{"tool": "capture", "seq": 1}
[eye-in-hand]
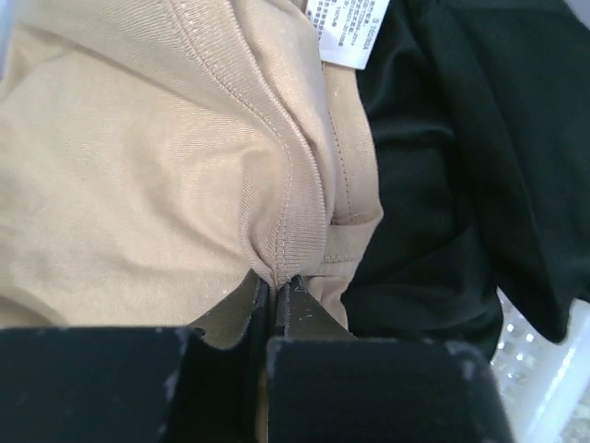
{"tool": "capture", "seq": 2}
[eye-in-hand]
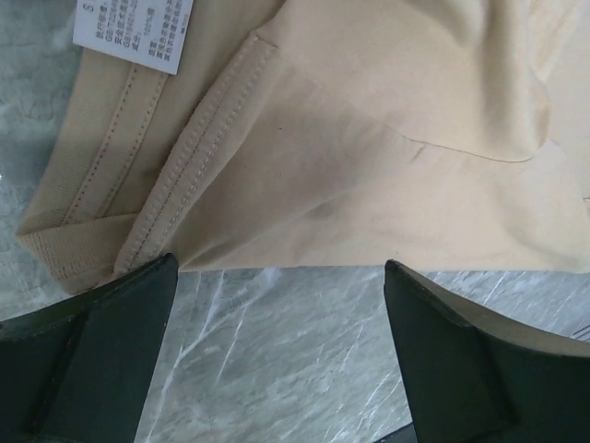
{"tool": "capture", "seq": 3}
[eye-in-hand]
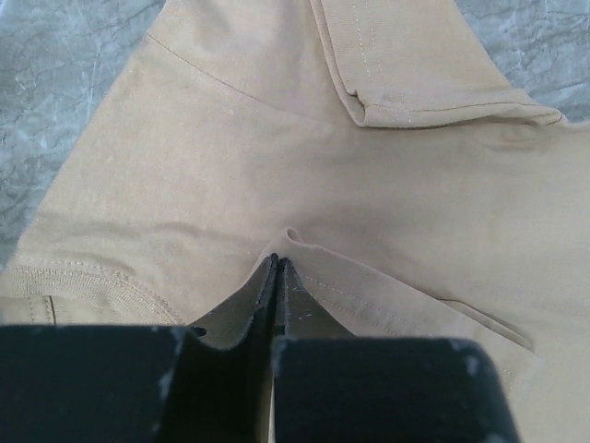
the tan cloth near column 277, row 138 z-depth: 7.2 inches
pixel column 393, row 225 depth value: 7.6 inches
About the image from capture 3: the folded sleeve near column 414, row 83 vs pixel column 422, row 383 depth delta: 6.0 inches
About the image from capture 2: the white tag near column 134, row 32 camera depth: 4.4 inches
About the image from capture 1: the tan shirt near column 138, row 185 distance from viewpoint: 6.0 inches
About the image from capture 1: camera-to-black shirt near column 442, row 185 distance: 6.1 inches
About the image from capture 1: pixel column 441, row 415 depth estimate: 1.2 inches
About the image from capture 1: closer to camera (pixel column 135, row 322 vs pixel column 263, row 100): pixel column 263, row 100
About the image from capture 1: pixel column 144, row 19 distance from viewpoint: 4.7 inches
